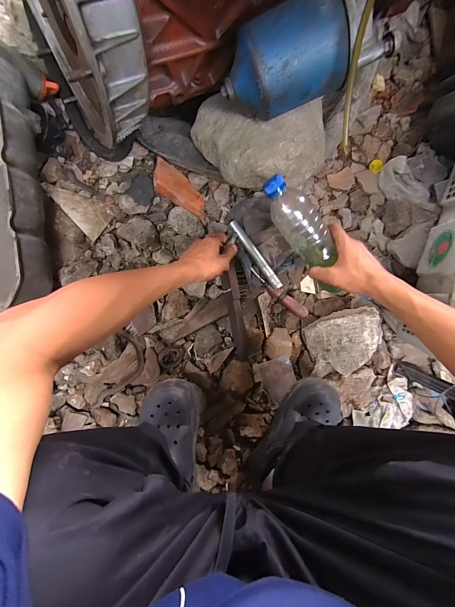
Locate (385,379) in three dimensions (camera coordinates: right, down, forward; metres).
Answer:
(0.380, 0.183, 0.659)

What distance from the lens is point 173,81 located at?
0.409 metres

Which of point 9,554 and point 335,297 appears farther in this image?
point 335,297

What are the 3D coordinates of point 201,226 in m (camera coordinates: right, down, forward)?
(-0.059, -0.174, 0.614)

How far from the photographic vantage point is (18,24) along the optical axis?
51.6 centimetres

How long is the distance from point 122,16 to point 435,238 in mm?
666

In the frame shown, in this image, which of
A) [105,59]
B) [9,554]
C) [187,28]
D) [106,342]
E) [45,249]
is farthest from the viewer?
[106,342]

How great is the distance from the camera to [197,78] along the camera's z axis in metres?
0.440

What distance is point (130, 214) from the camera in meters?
0.596

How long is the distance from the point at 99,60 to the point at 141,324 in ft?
1.392

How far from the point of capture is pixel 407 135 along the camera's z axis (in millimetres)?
687

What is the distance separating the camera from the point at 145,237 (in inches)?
23.42

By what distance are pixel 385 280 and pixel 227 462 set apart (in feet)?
1.635

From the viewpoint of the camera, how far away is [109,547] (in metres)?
0.158

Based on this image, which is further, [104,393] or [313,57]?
[104,393]

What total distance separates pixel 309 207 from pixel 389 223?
0.371 m

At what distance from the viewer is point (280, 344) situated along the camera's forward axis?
0.634 m

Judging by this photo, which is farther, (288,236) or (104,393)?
(104,393)

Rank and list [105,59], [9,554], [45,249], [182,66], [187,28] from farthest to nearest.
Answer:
[45,249] > [182,66] > [187,28] > [105,59] > [9,554]

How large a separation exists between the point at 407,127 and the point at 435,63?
0.558 feet

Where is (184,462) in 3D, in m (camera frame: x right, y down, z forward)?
(-0.080, 0.295, 0.509)

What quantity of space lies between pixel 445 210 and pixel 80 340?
752mm

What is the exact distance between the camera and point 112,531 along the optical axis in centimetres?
16.2
